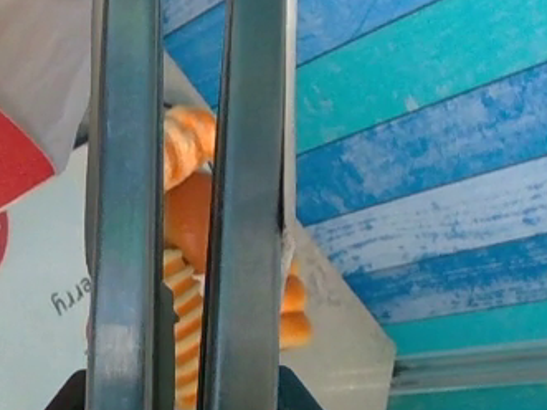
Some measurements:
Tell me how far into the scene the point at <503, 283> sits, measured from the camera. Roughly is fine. 78 cm
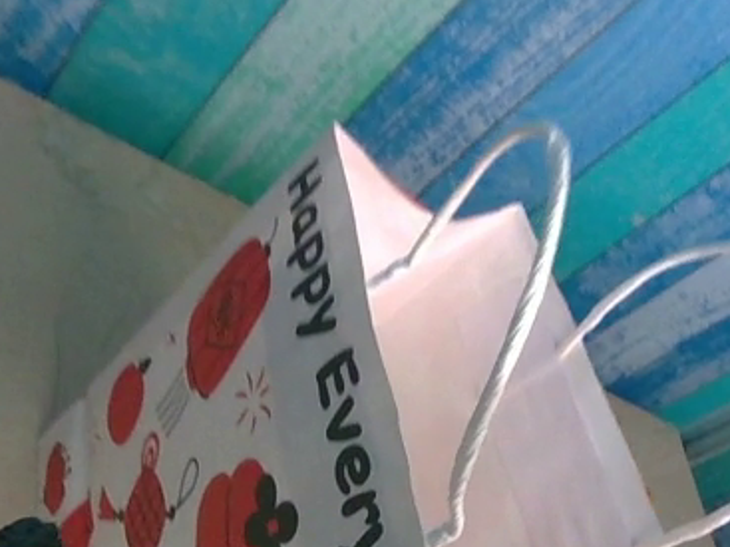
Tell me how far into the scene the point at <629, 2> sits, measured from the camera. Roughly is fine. 54 cm
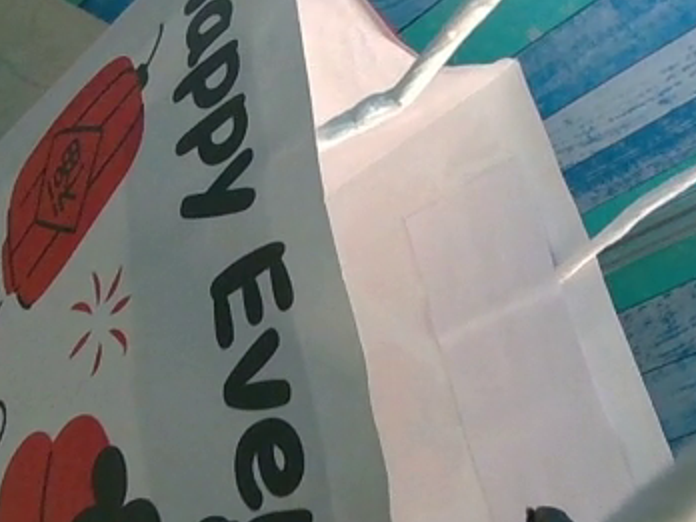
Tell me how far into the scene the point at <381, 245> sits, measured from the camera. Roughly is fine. 23 cm
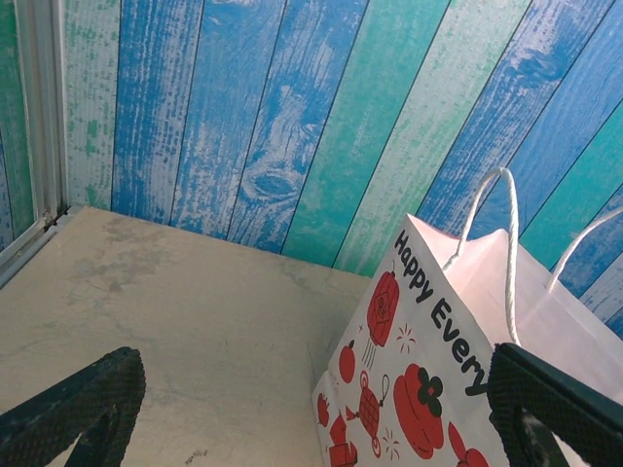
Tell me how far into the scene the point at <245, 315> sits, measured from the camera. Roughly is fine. 51 cm
